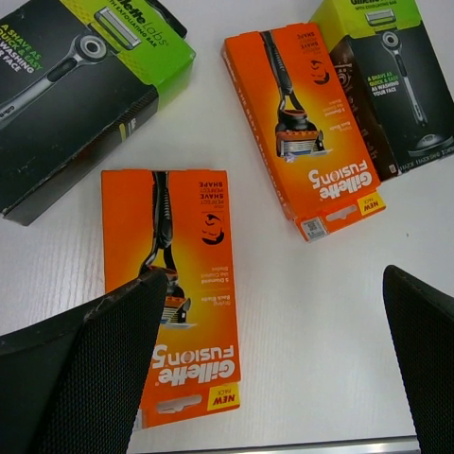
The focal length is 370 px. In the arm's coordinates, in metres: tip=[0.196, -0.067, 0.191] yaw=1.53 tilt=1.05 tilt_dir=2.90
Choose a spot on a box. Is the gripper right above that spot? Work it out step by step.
Box: at (171, 213)
Going straight down, the gripper lands at: (206, 277)
Error right in the picture ≈ -0.029 m
Error up in the picture ≈ 0.052 m
Picture right, in the arm's axes = (cos(yaw), sin(yaw)) = (cos(1.53), sin(1.53)) = (0.041, 0.999)
Picture up, in the arm's axes = (-sin(yaw), cos(yaw)) = (-0.999, 0.041)
Move = error right × picture right + error up × picture up = -0.029 × (0.041, 0.999) + 0.052 × (-0.999, 0.041) = (-0.053, -0.027) m
Goal = tip + move = (0.196, -0.067) + (-0.053, -0.027) = (0.143, -0.094) m
Length of the move = √((-0.053)² + (-0.027)²) = 0.059 m
Lined up (within 0.02 m)? 0.059 ≥ 0.02, so no
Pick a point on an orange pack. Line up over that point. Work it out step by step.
Orange pack: at (310, 142)
Going straight down, the gripper lands at: (206, 277)
Error right in the picture ≈ 0.094 m
Error up in the picture ≈ 0.127 m
Picture right, in the arm's axes = (cos(yaw), sin(yaw)) = (cos(1.53), sin(1.53)) = (0.041, 0.999)
Picture up, in the arm's axes = (-sin(yaw), cos(yaw)) = (-0.999, 0.041)
Move = error right × picture right + error up × picture up = 0.094 × (0.041, 0.999) + 0.127 × (-0.999, 0.041) = (-0.123, 0.099) m
Goal = tip + move = (0.196, -0.067) + (-0.123, 0.099) = (0.073, 0.032) m
Length of the move = √((-0.123)² + 0.099²) = 0.158 m
Lined up before the move (within 0.02 m)? 0.158 ≥ 0.02, so no
